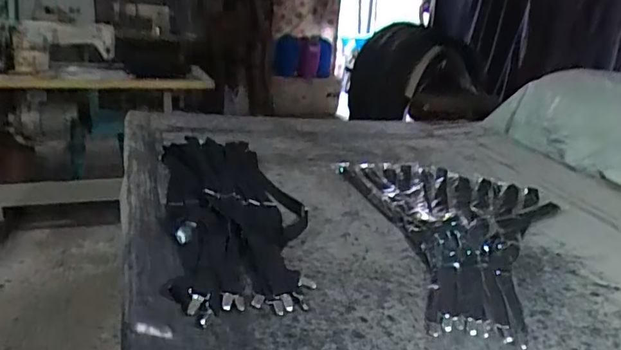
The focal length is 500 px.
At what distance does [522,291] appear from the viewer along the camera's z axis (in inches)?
32.60

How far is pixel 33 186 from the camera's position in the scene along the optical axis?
2.172 metres

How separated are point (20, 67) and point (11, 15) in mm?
208

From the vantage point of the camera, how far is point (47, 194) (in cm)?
224.9

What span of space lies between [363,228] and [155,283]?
1.423ft

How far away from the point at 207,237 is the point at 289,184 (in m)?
0.353

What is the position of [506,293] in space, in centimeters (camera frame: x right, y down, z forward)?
(31.5, 19.1, 81.1)

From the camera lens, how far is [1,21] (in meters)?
1.783

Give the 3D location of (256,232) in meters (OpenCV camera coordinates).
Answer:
(-0.093, 0.100, 0.874)

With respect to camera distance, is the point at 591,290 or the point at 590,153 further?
the point at 590,153

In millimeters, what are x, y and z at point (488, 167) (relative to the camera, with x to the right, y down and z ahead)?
(525, -22, 1487)

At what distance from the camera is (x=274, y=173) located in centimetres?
116.6

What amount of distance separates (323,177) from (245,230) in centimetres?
44.4

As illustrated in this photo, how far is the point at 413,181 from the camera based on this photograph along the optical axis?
1.219 m

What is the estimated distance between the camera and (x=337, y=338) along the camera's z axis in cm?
67.6

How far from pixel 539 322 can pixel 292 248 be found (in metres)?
0.411

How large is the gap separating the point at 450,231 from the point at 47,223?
6.764ft

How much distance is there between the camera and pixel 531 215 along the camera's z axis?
1132 millimetres

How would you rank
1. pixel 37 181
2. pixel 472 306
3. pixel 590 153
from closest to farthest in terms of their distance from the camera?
pixel 472 306, pixel 590 153, pixel 37 181

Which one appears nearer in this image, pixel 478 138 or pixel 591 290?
pixel 591 290

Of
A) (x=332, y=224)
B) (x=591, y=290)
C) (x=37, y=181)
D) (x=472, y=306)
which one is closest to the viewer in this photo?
(x=472, y=306)

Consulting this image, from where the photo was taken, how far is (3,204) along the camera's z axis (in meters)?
2.204

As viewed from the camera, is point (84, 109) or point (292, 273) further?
point (84, 109)
